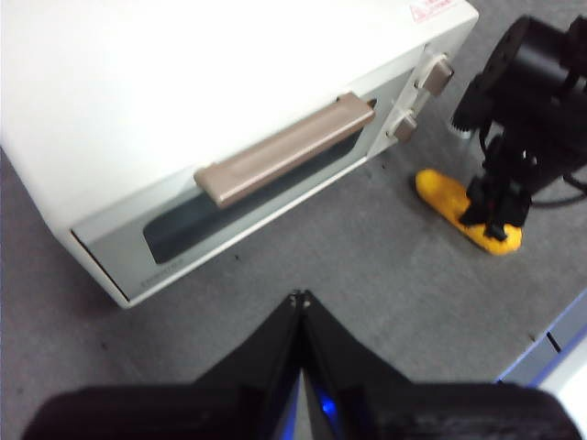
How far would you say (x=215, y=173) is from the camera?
259 millimetres

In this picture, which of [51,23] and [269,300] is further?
[269,300]

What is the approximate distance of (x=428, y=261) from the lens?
1.547 ft

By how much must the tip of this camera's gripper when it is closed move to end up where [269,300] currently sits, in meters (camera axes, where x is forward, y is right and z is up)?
(0.303, -0.033, -0.052)

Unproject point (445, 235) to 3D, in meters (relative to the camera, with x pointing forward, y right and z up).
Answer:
(0.490, 0.170, -0.017)

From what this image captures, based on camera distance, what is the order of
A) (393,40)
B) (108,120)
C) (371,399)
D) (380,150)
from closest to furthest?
(371,399) → (108,120) → (393,40) → (380,150)

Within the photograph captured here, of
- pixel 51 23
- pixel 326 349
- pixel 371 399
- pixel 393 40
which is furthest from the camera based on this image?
pixel 393 40

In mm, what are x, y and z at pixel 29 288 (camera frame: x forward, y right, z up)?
(397, -256, -64)

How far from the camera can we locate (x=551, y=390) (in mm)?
427

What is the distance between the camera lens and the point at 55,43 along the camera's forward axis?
0.27m

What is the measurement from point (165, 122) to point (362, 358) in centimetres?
21.5

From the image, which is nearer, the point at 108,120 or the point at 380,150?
the point at 108,120

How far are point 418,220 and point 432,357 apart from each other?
0.15m

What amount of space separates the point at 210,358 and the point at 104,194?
0.22 meters

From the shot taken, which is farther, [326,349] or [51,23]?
[51,23]

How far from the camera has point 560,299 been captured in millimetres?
476

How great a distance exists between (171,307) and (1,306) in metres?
0.15

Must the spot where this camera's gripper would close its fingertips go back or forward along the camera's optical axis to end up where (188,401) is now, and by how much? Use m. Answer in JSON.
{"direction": "back", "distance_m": 0.069}

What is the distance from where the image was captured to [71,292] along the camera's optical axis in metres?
0.40

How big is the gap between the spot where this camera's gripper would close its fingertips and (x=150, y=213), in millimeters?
177

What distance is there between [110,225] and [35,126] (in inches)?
2.80

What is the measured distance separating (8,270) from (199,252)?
0.619 feet

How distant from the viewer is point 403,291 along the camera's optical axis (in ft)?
1.48

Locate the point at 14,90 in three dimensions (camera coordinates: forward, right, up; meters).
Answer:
(0.251, -0.172, 0.078)

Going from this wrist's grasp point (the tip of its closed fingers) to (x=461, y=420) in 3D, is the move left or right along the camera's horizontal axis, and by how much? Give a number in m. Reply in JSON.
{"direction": "right", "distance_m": 0.019}

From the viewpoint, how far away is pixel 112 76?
26.5 cm

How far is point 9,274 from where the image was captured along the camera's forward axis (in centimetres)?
39.9
